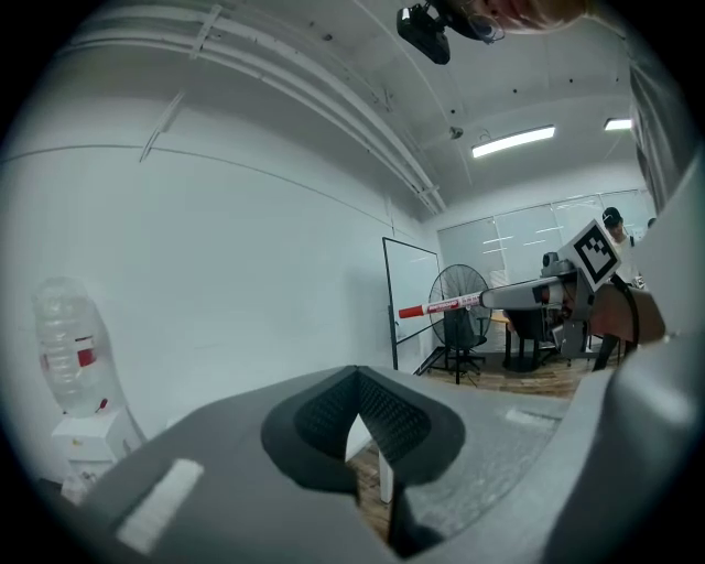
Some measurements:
Tell me how much more distant the spot at 320,150 is than the marker at pixel 445,306. (in metres)
(Use unknown if it's out of view.) -> 1.14 m
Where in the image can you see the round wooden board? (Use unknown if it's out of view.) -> unknown
